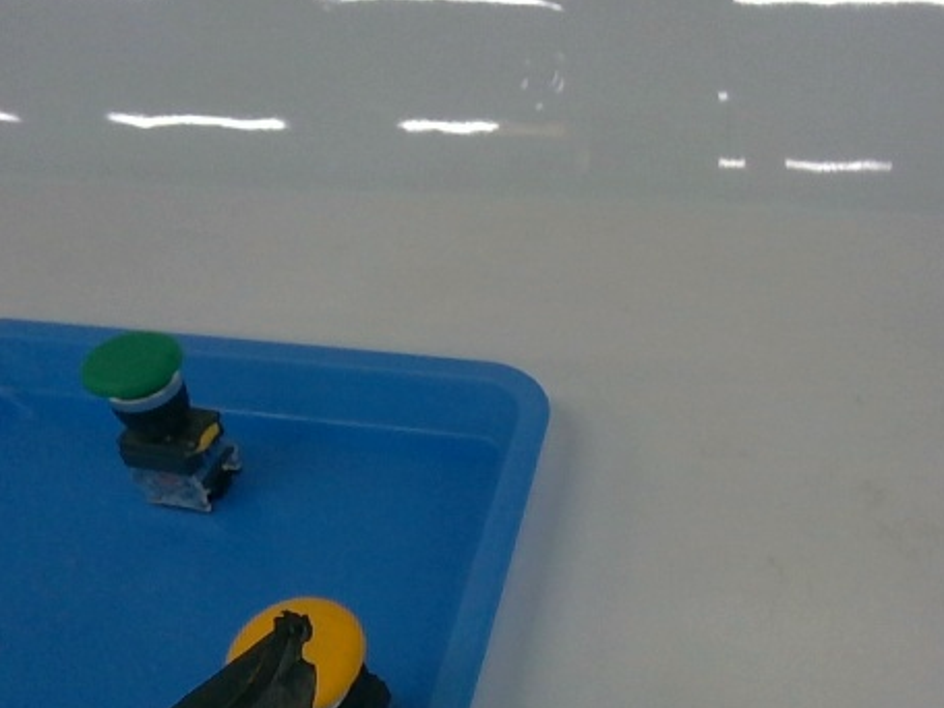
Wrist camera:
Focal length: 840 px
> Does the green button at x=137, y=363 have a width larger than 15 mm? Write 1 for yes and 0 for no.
1
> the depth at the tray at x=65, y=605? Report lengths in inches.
13.3 in
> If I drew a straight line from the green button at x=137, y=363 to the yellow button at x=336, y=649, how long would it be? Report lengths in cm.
16.4 cm
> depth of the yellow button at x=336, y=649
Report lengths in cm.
23.7 cm
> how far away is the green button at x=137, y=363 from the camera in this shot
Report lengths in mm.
324 mm
